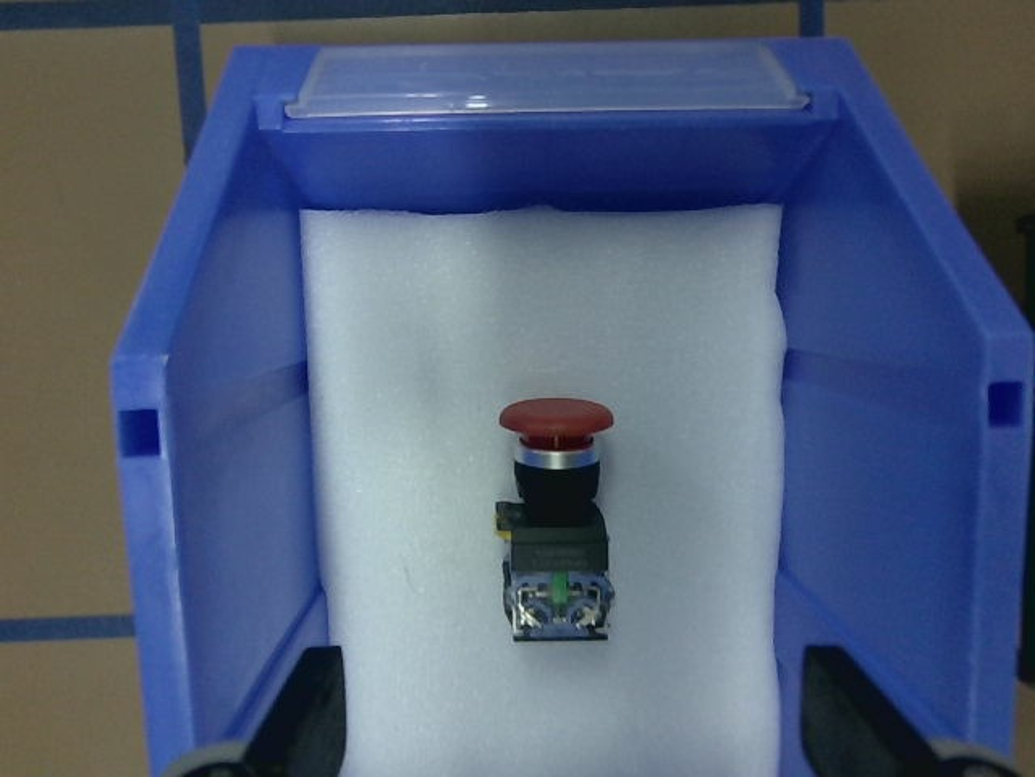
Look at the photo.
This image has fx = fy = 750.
Query: Guess the length of the red-capped button.
Result: 1.5 inches
